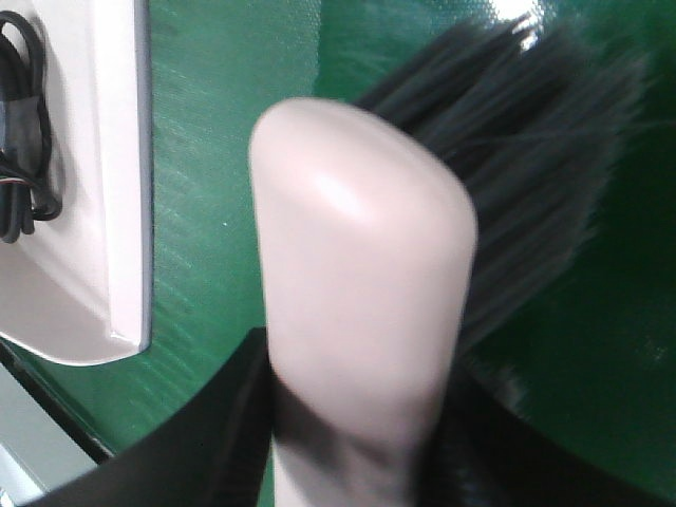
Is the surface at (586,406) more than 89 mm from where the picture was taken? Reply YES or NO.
YES
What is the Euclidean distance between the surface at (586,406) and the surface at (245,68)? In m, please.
approx 0.139 m
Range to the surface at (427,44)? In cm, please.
The surface at (427,44) sits about 12.7 cm away.
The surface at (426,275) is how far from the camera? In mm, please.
Around 73 mm.
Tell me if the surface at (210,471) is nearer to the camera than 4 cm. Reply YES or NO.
NO
